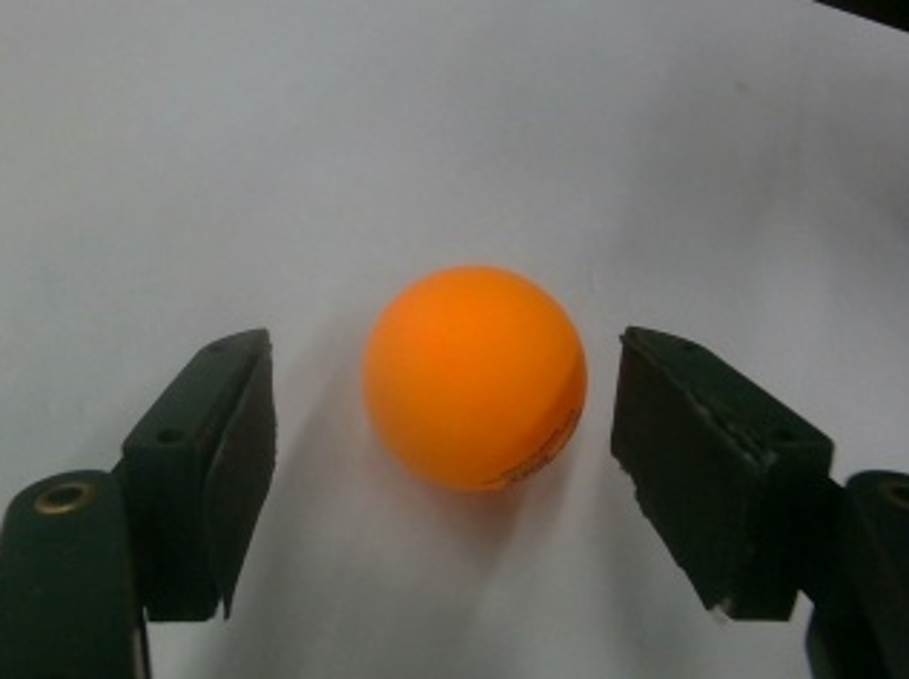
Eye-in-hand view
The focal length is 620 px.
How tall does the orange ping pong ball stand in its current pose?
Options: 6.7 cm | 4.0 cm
4.0 cm
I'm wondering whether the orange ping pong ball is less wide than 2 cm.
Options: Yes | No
No
